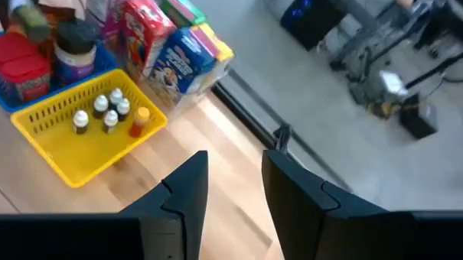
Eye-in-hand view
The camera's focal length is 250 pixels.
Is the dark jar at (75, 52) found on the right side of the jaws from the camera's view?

no

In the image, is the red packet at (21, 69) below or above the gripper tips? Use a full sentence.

The red packet at (21, 69) appears above the gripper tips in the image.

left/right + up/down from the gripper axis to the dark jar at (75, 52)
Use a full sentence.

The in-plane displacement from the gripper axis to the dark jar at (75, 52) amounts to 18.7 cm to the left and 2.8 cm up.

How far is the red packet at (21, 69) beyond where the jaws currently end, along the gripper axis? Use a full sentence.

Measured along the approach axis, the fingertips are short of the red packet at (21, 69) by 18.7 cm.

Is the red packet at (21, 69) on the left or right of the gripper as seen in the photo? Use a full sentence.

In this image, the red packet at (21, 69) sits on the gripper's left.

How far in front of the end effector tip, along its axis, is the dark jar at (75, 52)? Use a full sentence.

The forward distance from the fingertips along the gripper's pointing direction to the dark jar at (75, 52) is 22.3 cm.

